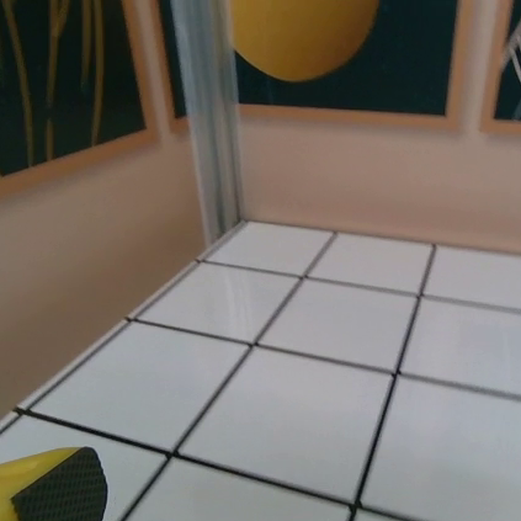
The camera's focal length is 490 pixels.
Input: Quick check: fingertips to the tile at (292, 420), along the approach axis, how far, in centimeters? No need to be exact.
Output: 15 cm forward.
Input: Is the tile at (292, 420) to your left, gripper-wise?
Output: yes
